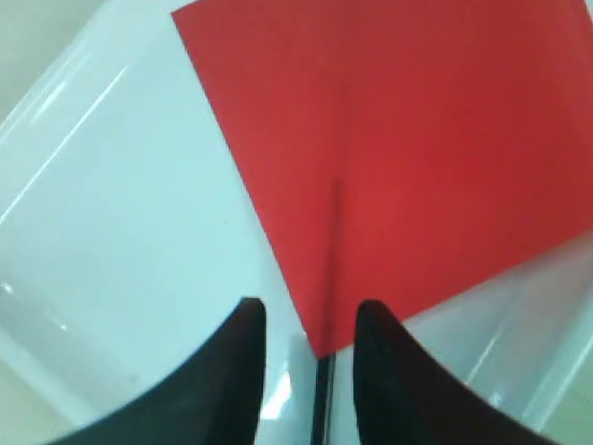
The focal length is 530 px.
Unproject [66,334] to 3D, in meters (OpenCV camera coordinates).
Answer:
(-0.078, 0.038, 0.182)

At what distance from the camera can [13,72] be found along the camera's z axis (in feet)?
0.702

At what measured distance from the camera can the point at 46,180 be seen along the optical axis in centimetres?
19.7

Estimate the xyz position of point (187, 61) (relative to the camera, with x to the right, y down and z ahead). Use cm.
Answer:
(-4.1, -6.1, 20.0)

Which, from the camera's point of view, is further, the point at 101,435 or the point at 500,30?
the point at 500,30

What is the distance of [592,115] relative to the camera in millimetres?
168

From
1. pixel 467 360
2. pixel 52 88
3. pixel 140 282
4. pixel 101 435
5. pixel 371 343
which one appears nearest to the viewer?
pixel 101 435

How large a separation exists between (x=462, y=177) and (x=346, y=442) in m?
0.089

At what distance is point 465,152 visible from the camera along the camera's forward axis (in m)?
0.171

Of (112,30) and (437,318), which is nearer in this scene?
(437,318)

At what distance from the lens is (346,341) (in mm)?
165

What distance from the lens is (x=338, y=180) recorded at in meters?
0.175

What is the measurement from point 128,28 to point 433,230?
140mm

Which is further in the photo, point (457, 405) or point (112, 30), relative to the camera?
point (112, 30)

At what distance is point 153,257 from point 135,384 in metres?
0.041

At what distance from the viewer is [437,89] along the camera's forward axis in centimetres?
17.6

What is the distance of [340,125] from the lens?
17.9 centimetres

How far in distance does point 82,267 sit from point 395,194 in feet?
0.365

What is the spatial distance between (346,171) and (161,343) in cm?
8.3

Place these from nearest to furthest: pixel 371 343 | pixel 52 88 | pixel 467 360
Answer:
pixel 371 343
pixel 467 360
pixel 52 88

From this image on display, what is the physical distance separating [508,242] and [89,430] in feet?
0.442

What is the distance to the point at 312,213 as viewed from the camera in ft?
0.573

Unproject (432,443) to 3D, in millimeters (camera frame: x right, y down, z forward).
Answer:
(16, 27, 65)
